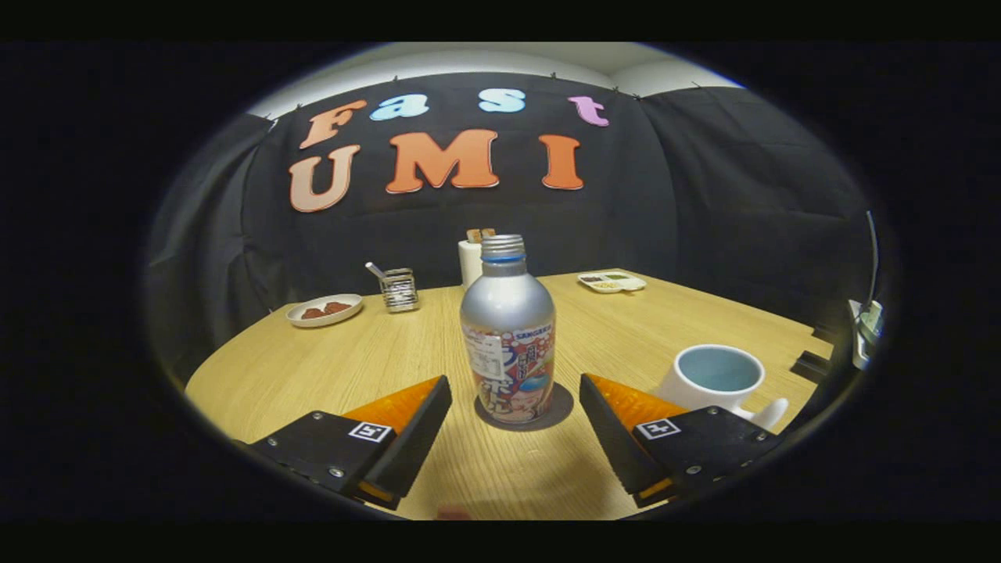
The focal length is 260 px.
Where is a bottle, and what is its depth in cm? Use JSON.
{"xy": [509, 336], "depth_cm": 15.6}
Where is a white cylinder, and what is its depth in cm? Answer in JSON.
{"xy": [469, 262], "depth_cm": 49.7}
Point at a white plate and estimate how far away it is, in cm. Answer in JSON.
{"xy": [325, 310], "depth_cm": 46.9}
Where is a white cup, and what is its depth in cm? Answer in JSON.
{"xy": [715, 380], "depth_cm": 13.2}
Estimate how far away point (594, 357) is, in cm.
27.2
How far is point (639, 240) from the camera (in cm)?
79.4
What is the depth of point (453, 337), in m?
0.355
